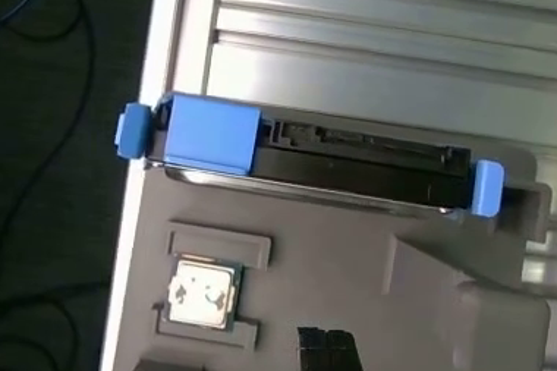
To pick up the small silver chip, how wide is it across?
(1) 0.060 meters
(2) 0.172 meters
(3) 0.035 meters
(4) 0.102 meters
(3)
What distance is the small silver chip from the camera at?
(1) 0.129 meters
(2) 0.199 meters
(3) 0.084 meters
(4) 0.306 meters
(4)
